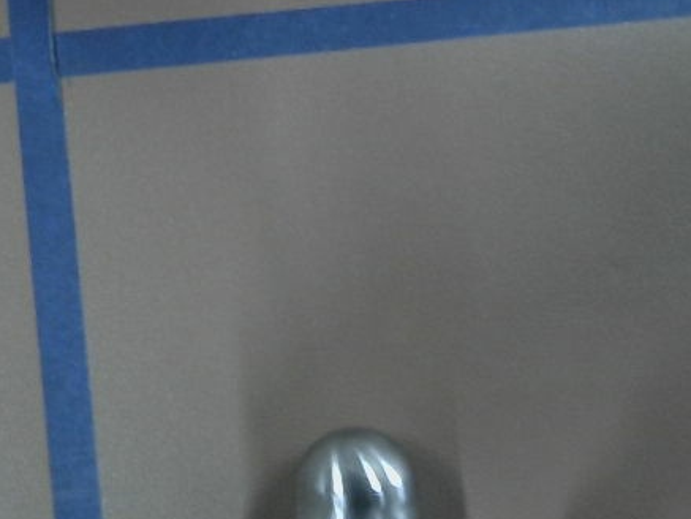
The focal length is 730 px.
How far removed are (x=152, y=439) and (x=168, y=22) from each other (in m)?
0.09

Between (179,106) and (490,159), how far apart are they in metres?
0.07

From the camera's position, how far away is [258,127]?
157mm

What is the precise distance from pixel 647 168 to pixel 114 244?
0.383ft

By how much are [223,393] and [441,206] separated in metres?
0.06

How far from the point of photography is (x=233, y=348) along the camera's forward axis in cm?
15.8

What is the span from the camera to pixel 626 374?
16.1 centimetres

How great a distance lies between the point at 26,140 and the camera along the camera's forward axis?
156 mm

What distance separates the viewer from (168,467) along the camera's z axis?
0.519 ft

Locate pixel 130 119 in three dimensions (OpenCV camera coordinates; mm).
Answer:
(-46, -30, 156)

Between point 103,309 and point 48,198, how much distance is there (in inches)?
1.04

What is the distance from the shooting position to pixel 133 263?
0.16m

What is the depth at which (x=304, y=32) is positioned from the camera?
0.515 feet

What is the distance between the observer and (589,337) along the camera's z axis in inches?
6.31

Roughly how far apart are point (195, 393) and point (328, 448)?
32 millimetres

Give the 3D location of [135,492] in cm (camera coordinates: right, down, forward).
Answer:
(-4.5, 4.9, 15.8)

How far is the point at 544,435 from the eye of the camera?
16.0cm

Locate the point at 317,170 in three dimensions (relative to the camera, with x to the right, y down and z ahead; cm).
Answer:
(-0.6, -1.9, 15.8)
